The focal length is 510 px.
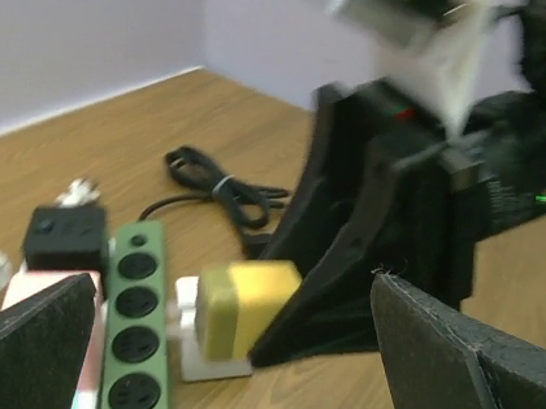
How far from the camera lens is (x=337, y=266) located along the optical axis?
0.204 meters

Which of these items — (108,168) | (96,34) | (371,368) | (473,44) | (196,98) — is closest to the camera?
(473,44)

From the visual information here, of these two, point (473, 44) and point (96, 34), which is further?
point (96, 34)

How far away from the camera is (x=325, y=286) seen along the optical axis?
206 mm

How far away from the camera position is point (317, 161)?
0.227 meters

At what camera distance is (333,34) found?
806 millimetres

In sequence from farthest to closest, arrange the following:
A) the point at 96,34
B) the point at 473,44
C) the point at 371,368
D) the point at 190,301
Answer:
1. the point at 96,34
2. the point at 371,368
3. the point at 190,301
4. the point at 473,44

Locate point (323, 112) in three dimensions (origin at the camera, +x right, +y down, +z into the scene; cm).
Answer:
(2.1, -3.9, 22.1)

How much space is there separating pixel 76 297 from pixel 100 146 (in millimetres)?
581

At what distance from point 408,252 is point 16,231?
0.446m

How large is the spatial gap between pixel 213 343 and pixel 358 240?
7.8 cm

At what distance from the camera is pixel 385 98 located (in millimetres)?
205

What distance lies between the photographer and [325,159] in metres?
0.223

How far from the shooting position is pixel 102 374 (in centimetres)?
35.7

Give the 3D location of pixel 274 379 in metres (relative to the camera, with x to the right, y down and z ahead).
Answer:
(0.001, 0.142, 0.406)

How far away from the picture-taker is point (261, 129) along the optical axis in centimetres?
77.5

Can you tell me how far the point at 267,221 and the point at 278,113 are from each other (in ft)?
1.028

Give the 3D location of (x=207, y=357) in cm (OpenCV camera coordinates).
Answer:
(-2.9, 6.9, 22.4)

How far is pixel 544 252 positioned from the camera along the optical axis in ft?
1.964

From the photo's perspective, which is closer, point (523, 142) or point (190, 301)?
point (523, 142)

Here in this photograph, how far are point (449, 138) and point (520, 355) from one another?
11.4cm

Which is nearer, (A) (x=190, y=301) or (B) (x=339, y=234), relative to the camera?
(B) (x=339, y=234)

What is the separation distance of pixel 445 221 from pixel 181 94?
710mm
